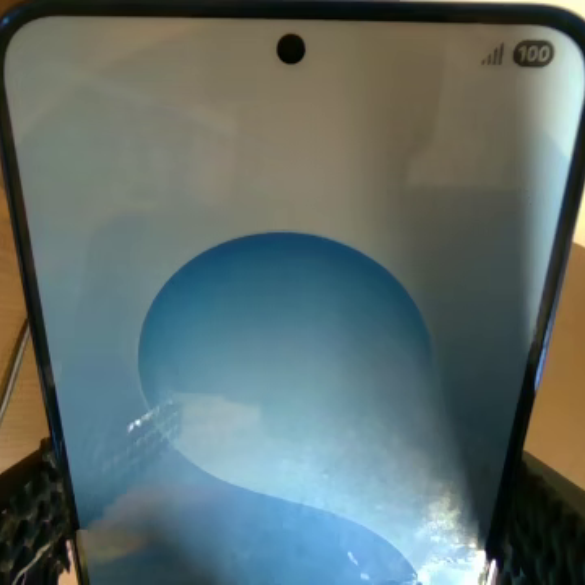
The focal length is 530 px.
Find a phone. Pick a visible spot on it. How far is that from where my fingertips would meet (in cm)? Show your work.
Where the fingertips would meet: pixel (281, 480), depth ≈ 9.5 cm
Phone: pixel (294, 164), depth ≈ 6.9 cm
Forward = object depth - fingertip depth = 6.9 - 9.5 = -2.6 cm
Right of the fingertips ≈ 0.2 cm
Down from the fingertips ≈ -5.1 cm
Straight-line distance = √(forward² + right² + down²) = √((-2.6)² + 0.2² + (-5.1)²) = 5.7 cm
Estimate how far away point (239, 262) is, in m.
0.074
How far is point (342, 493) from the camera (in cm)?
8.8
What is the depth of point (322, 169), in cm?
6.9
